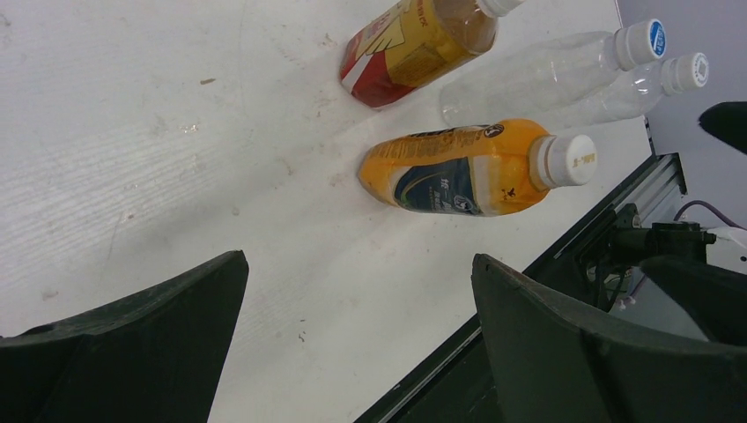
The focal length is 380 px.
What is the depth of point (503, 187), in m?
0.239
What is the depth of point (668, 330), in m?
0.746
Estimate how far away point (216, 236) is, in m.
0.314
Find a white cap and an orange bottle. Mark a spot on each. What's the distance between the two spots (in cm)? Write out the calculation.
White cap: pixel (639, 39), depth ≈ 27.3 cm
Orange bottle: pixel (476, 171), depth ≈ 24.8 cm
Difference in the image plane ≈ 16.0 cm
Depth difference = 27.3 - 24.8 = 2.5 cm
Total distance = sqrt(difference in the image plane^2 + depth difference^2) = sqrt(16.0^2 + 2.5^2) = 16.2 cm
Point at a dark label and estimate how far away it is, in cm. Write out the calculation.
Location: (434, 187)
Edge pixels: (431, 165), (439, 212)
Size in the image = sqrt((439 - 431)^2 + (212 - 165)^2) = 48 px
Real size ≈ 3.8 cm
Distance from the camera = focal length * real size / size in the image = 380 * 3.8 / 48 = 30.1 cm
